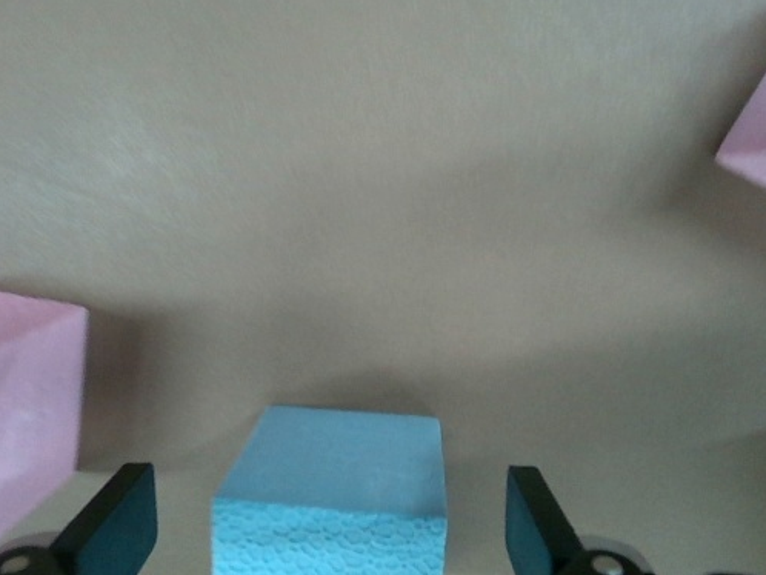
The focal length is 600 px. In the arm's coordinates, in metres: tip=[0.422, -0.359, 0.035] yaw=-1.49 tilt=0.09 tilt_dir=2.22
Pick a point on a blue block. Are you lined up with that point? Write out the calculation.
Blue block: pixel (329, 501)
Where the gripper would land: (330, 499)
Offset right in the picture ≈ 0.003 m
Offset up in the picture ≈ 0.007 m
Picture right, in the arm's axes = (cos(yaw), sin(yaw)) = (cos(-1.49), sin(-1.49)) = (0.081, -0.997)
Picture up, in the arm's axes = (-sin(yaw), cos(yaw)) = (0.997, 0.081)
Move = offset right * picture right + offset up * picture up = 0.003 * (0.081, -0.997) + 0.007 * (0.997, 0.081) = (0.007, -0.002) m
Goal = tip + move = (0.422, -0.359) + (0.007, -0.002) = (0.429, -0.361) m
Length of the move = sqrt(0.007^2 + (-0.002)^2) = 0.007 m
Lined up (within 0.02 m)? 0.007 < 0.02, so yes
